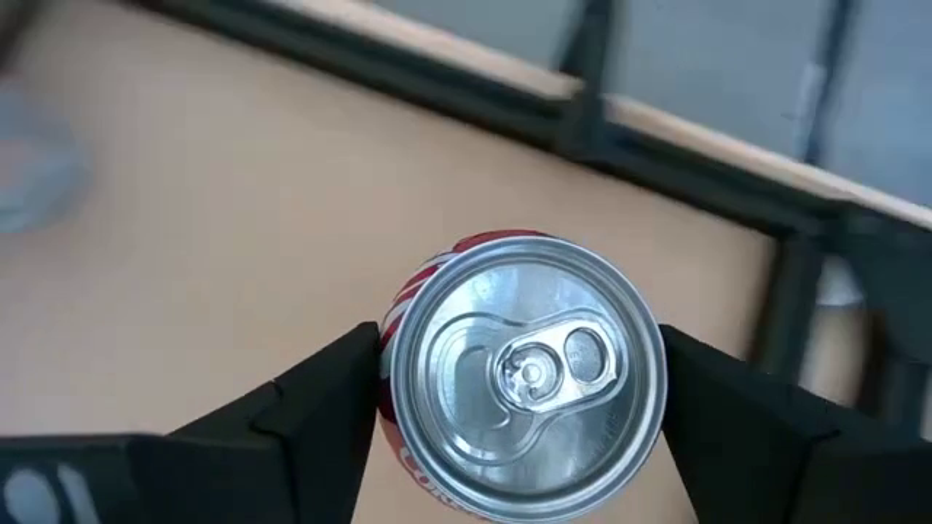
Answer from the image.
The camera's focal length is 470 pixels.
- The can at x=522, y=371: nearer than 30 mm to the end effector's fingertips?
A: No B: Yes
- B
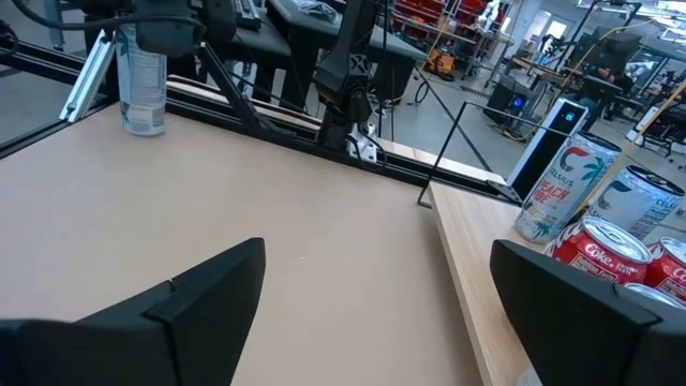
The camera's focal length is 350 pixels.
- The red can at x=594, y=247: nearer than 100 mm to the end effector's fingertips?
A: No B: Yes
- A
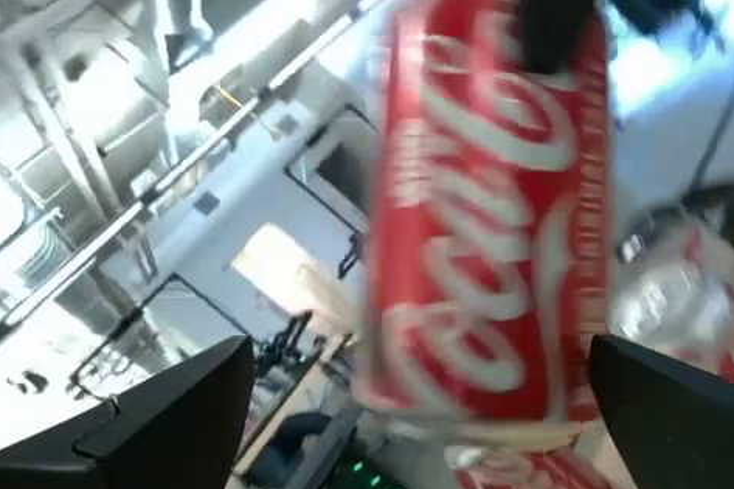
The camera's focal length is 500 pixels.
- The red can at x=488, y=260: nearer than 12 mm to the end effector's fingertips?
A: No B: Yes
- A
